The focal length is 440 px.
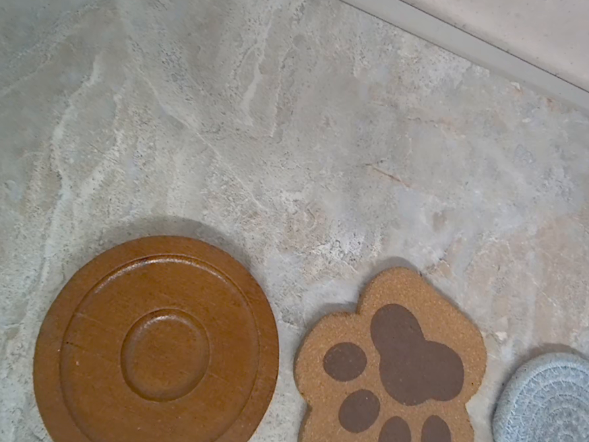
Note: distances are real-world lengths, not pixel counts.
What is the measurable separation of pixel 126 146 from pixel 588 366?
31.5cm

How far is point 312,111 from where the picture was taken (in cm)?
26.7

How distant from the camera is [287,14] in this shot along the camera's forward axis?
27.3 centimetres

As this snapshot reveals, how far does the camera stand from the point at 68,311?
211 millimetres

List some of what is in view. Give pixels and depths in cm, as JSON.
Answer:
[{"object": "coasters", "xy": [156, 351], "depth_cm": 21.9}]

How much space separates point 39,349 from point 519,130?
12.30 inches

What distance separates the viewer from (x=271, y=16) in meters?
0.270

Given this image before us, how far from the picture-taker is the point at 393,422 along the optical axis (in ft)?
0.798

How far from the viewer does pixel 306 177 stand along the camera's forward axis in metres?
0.260

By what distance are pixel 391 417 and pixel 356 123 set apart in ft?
0.536

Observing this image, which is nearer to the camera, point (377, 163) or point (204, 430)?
point (204, 430)

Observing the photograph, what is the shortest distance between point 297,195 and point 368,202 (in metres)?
0.044

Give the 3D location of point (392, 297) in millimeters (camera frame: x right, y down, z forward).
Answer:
(58, 43, 255)

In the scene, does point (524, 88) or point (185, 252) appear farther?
point (524, 88)

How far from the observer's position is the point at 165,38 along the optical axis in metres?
0.252

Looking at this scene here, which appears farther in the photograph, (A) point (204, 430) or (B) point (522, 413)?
(B) point (522, 413)

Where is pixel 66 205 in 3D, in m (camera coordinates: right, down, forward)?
(-0.110, -0.007, 0.227)

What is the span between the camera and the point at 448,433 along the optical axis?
0.819ft
